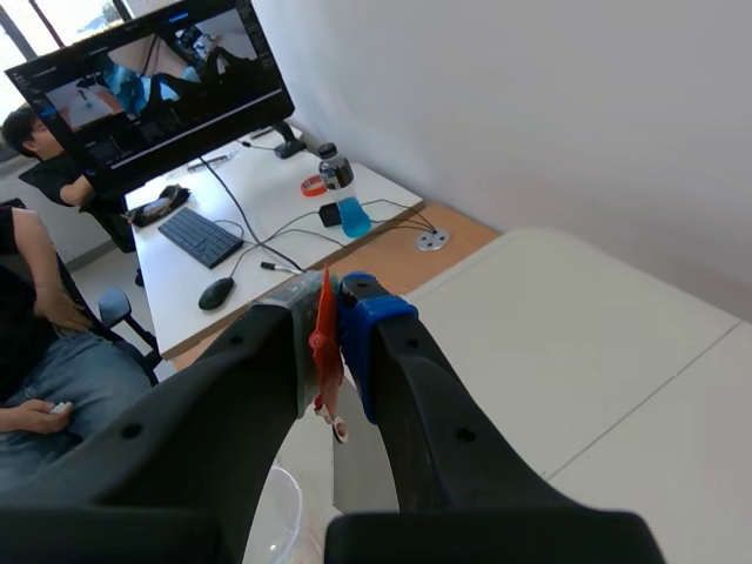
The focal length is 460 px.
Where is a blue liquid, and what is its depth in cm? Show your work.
Pixel: (356, 222)
Edges: (344, 199), (362, 235)
Span in pixels = √((362 − 344)² + (235 − 199)²) = 40 px
Physical span ≈ 9.4 cm
Depth = focal length × physical span / span in pixels = 460 × 9.4 / 40 = 108.1 cm
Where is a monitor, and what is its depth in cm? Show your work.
Pixel: (153, 93)
Edges: (55, 135), (269, 48)
Span in pixels = √((269 − 55)² + (135 − 48)²) = 231 px
Physical span ≈ 60.0 cm
Depth = focal length × physical span / span in pixels = 460 × 60.0 / 231 = 119.5 cm
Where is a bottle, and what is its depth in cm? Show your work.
Pixel: (335, 169)
Edges: (325, 145), (361, 235)
Span in pixels = √((361 − 325)² + (235 − 145)²) = 97 px
Physical span ≈ 22.8 cm
Depth = focal length × physical span / span in pixels = 460 × 22.8 / 97 = 108.1 cm
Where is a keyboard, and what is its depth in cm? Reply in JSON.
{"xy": [189, 229], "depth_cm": 134.7}
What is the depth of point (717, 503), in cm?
32.6
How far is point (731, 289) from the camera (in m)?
0.586
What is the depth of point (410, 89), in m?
0.975
